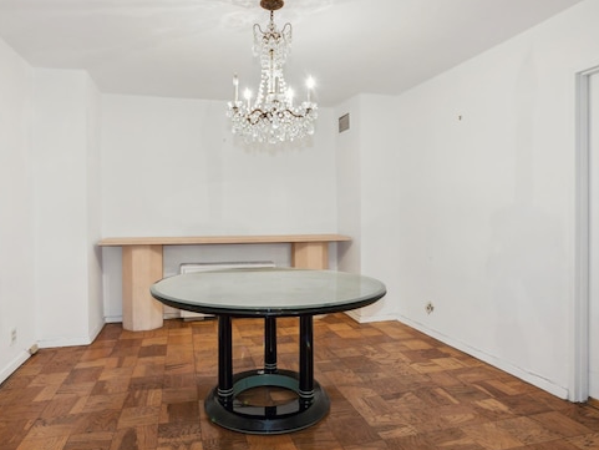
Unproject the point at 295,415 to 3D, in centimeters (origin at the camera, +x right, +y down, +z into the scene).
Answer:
(-2, 104, 227)

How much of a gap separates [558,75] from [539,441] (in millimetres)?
2130

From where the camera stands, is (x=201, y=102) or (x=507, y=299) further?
(x=201, y=102)

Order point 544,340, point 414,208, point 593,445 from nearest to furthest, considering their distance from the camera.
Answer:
point 593,445
point 544,340
point 414,208

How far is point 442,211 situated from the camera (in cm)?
377

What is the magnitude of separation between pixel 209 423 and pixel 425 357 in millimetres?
1846

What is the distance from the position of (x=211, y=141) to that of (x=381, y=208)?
2.04 meters

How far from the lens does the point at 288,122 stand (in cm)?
256

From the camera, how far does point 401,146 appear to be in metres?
4.38

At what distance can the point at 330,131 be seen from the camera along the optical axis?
4.99m

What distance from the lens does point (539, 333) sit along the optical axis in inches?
110

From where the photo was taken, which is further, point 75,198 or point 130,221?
point 130,221

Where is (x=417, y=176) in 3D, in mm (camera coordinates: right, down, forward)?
(1171, -486, 4111)

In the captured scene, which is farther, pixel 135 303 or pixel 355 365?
pixel 135 303

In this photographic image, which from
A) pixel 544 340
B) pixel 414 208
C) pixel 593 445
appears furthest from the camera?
pixel 414 208

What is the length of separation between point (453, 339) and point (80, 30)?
377cm

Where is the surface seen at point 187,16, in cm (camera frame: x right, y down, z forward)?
(-71, -131, 252)

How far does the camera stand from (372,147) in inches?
172

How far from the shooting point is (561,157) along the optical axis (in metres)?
2.62

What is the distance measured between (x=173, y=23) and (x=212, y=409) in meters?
2.41

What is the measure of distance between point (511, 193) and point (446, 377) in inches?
54.4

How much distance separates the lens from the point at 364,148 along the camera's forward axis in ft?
14.3

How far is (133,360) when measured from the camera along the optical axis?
3.20 m
